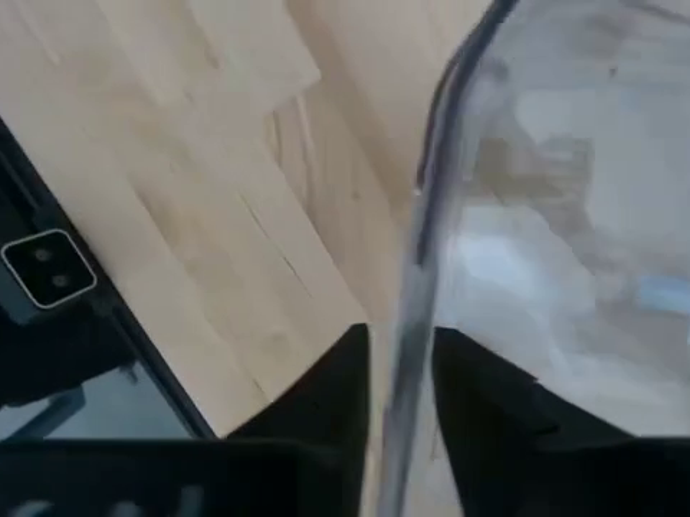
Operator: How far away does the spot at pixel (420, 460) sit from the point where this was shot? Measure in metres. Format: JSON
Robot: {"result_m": 0.295}
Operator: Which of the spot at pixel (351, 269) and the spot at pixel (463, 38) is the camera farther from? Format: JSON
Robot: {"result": "spot at pixel (351, 269)"}
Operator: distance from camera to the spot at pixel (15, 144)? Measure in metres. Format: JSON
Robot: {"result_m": 0.307}
